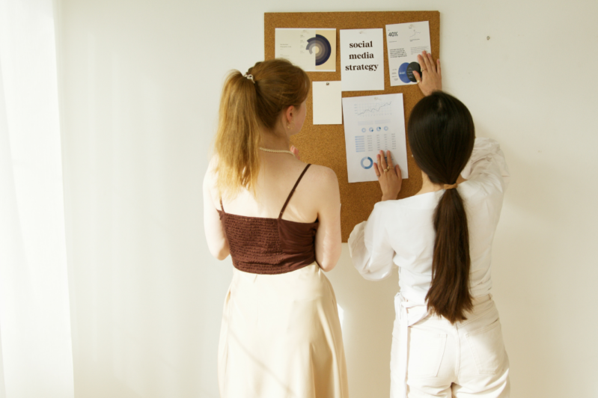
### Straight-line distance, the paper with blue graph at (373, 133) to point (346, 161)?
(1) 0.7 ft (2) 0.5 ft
2

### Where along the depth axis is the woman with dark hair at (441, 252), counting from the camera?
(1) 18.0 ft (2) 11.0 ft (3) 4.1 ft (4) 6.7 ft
3

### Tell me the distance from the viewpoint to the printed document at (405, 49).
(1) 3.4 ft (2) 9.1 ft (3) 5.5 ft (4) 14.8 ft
3

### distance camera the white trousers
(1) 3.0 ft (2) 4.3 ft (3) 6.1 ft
2

